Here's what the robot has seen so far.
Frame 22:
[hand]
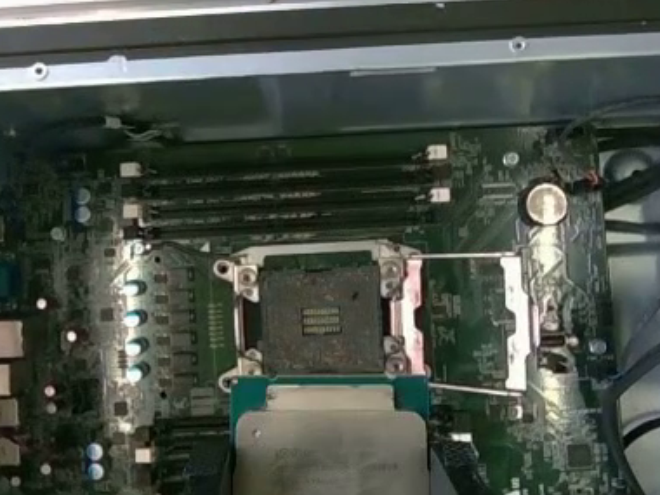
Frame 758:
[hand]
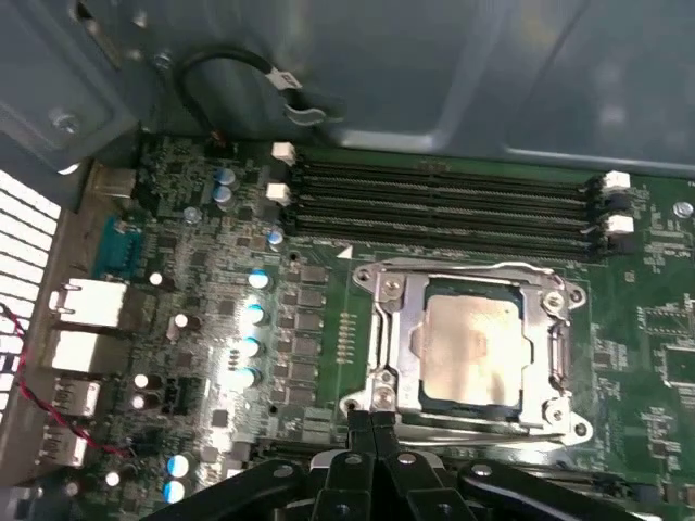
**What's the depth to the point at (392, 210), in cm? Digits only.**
19.8

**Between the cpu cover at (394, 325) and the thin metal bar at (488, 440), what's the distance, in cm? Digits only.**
5.9

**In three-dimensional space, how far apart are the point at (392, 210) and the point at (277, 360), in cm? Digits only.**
8.3

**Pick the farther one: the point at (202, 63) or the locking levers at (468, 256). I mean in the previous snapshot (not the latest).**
locking levers at (468, 256)

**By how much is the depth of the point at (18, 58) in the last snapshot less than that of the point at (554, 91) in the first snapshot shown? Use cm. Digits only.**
16.8

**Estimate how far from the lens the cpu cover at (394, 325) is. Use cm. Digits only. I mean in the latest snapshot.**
18.1

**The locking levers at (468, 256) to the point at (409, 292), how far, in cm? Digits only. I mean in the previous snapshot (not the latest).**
3.5

